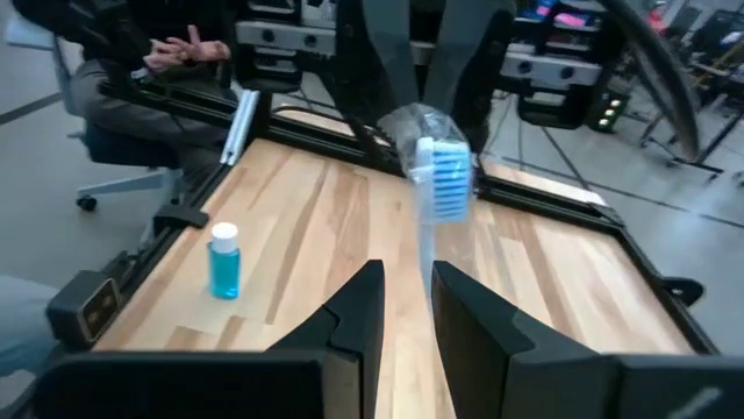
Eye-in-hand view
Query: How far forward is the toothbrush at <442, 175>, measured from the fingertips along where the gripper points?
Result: 1.7cm
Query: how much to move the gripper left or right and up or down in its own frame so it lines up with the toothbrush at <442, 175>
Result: 1.1cm to the right, 2.5cm up
